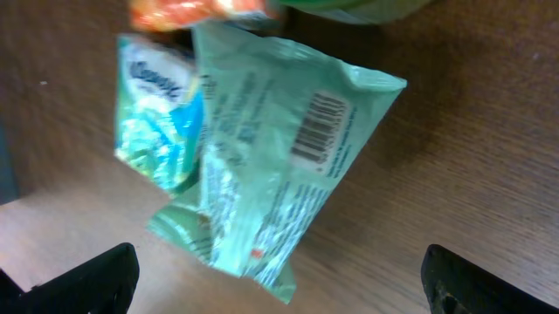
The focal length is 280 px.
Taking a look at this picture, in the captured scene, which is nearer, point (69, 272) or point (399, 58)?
point (69, 272)

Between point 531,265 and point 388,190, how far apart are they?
58 millimetres

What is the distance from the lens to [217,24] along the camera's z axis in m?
0.114

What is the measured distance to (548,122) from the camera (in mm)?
93

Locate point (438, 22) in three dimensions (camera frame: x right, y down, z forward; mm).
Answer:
(57, -47, 99)

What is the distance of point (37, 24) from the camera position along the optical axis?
217 mm

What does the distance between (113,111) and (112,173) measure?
0.056 metres

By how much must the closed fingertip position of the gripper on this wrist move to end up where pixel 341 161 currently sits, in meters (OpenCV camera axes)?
(0.022, -0.033, 0.003)

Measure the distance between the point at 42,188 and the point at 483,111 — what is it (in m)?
0.394

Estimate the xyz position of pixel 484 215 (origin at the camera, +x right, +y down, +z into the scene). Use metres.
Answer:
(0.082, 0.024, 0.111)

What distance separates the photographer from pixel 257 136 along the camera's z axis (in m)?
0.101

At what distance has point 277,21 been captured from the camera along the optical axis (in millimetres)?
116

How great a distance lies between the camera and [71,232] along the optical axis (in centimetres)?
30.8

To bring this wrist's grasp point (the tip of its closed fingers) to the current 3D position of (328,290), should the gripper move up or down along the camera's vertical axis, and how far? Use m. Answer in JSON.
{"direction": "down", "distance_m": 0.041}

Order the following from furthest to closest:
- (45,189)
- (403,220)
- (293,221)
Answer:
(45,189) > (403,220) > (293,221)

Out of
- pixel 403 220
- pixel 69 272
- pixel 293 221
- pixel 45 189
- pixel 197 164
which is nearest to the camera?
pixel 69 272

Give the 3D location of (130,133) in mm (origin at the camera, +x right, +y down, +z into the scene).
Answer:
(-78, -12, 150)

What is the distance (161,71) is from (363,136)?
3.66 inches

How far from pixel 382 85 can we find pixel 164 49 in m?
0.098

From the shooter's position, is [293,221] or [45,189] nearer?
[293,221]

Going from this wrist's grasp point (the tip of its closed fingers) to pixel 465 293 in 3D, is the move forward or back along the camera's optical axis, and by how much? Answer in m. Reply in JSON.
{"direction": "back", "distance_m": 0.022}

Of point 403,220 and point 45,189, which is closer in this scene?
point 403,220

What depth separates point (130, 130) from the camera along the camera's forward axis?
0.149 metres

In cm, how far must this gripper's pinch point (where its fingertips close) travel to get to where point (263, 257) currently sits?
2.3

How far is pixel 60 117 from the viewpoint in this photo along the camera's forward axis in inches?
9.58

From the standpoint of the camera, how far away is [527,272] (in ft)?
0.360

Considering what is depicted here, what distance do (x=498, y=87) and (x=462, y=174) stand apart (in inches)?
1.32
